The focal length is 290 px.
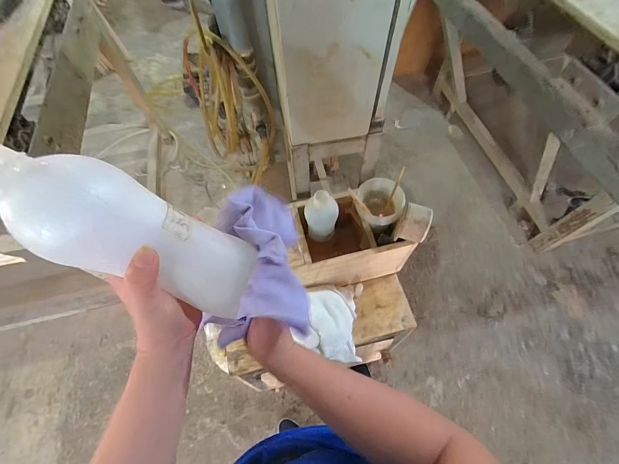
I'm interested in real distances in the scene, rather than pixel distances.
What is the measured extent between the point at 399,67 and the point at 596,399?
6.309 ft

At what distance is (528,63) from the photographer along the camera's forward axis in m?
0.89

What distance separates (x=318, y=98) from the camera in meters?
0.52

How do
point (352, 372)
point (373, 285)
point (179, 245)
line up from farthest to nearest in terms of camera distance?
point (373, 285), point (352, 372), point (179, 245)

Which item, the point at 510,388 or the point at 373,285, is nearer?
the point at 373,285

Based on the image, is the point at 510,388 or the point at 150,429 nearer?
the point at 150,429

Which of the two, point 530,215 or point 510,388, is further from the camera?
point 530,215

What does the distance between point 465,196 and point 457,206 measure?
0.12m

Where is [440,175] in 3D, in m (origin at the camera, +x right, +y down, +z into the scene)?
(0.690, -0.297, 1.512)

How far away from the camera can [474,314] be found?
1316mm

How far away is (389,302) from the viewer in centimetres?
80.1

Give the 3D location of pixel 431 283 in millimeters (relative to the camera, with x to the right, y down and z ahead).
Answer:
(586, 246, 1378)

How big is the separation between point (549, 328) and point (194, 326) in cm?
158.9

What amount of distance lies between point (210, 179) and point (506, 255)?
168.1 centimetres

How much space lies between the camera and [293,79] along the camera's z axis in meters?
0.48

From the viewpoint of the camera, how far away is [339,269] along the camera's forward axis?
0.69 m

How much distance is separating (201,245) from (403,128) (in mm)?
1875

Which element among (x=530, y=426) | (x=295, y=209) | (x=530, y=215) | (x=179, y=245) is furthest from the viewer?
(x=530, y=215)

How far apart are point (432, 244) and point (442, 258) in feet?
0.27

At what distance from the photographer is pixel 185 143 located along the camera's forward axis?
1.80m

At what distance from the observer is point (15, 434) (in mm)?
1139

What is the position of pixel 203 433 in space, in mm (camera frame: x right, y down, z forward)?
(-414, 791, 1126)

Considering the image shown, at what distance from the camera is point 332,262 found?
0.67 meters
